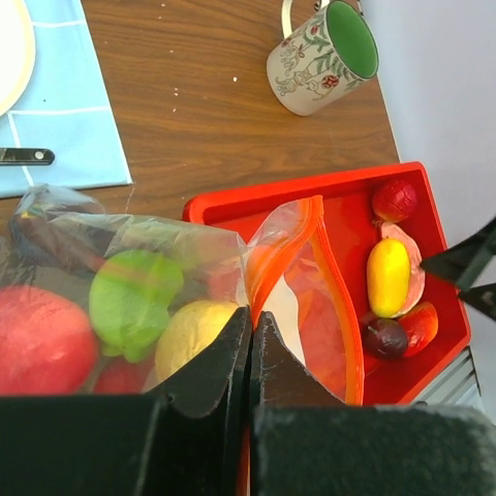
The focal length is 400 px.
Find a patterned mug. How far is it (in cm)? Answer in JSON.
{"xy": [322, 61], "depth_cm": 47.6}
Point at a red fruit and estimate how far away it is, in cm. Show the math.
Location: (419, 322)
Endpoints: (416, 306), (422, 348)
Apparent span = sqrt((422 - 416)^2 + (348 - 306)^2) = 42 px
Real span ≈ 6.3 cm
Distance from the camera = focal length * real span / apparent span = 400 * 6.3 / 42 = 60.0 cm
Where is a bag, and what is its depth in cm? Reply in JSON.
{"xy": [69, 295], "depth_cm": 28.0}
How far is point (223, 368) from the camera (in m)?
0.091
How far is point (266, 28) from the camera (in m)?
0.554
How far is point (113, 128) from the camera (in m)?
0.376
